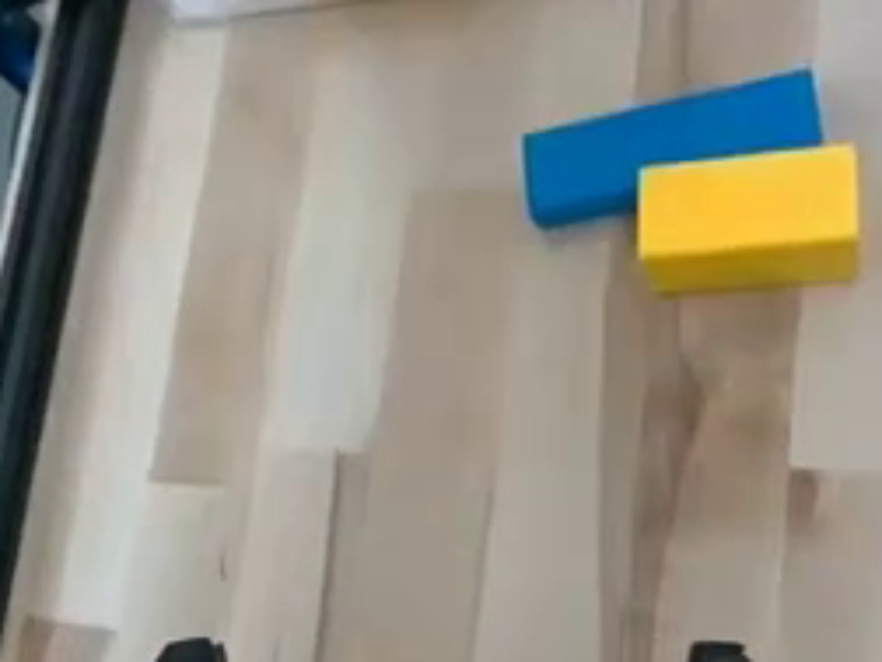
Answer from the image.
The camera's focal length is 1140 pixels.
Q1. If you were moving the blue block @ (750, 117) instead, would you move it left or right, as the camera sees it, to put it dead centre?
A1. left

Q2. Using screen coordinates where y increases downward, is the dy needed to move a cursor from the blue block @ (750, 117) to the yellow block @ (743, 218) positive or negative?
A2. positive

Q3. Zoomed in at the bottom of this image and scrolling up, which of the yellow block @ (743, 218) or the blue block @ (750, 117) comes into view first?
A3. the yellow block

